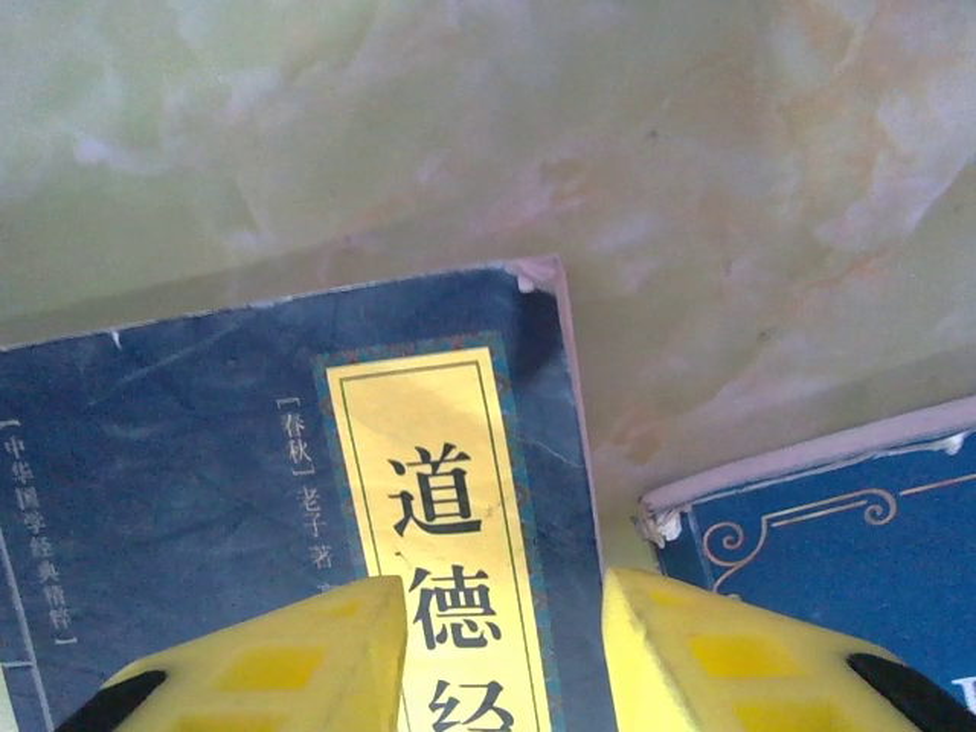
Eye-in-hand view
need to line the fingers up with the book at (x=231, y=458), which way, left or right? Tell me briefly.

Should be left.

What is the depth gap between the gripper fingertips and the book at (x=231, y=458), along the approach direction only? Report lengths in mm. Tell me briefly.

25 millimetres along the approach axis.

